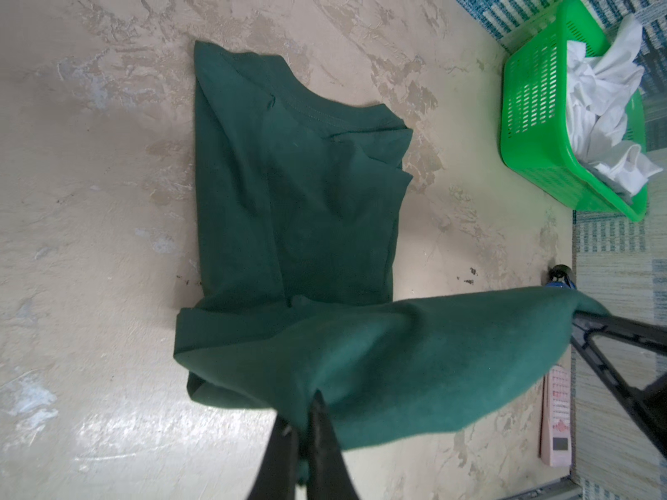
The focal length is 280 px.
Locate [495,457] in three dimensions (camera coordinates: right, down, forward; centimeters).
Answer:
(24.1, 29.2, 46.2)

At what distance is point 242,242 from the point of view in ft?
0.795

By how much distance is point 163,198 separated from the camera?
0.213 meters

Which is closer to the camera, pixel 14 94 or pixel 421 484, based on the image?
pixel 14 94

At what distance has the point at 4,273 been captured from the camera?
158 millimetres

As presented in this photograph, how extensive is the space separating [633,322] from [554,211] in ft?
1.707

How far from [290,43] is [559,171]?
17.65 inches

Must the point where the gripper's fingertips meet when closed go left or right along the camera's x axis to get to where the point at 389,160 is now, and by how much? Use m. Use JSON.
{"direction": "right", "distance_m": 0.080}

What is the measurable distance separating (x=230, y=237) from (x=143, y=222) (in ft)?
0.221

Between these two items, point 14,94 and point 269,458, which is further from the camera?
point 14,94

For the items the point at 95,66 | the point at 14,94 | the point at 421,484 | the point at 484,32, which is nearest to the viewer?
the point at 14,94

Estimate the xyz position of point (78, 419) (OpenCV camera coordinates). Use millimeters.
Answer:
(-177, 110, 178)

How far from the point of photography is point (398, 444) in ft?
1.141

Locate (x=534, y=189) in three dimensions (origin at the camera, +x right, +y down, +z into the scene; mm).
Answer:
(383, -110, 584)

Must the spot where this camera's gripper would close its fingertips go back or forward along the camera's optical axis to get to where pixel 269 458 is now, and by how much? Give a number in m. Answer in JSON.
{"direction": "back", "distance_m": 0.028}

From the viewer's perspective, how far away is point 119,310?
193 millimetres

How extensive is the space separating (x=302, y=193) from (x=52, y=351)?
8.98 inches

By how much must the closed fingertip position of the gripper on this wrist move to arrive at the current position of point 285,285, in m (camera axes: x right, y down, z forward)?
(-0.036, -0.017, 0.173)

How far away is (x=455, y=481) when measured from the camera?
1.333 ft

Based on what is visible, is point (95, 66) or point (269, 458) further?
point (95, 66)

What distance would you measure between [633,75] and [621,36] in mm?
82

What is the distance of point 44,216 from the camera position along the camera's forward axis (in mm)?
170

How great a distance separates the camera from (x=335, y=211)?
12.11 inches

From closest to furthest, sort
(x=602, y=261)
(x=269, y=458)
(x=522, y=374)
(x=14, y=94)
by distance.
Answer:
(x=269, y=458)
(x=522, y=374)
(x=14, y=94)
(x=602, y=261)

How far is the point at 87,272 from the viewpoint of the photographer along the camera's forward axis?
7.20 inches

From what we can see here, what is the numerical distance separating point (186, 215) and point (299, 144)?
132 mm

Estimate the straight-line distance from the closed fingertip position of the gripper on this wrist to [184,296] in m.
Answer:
0.168
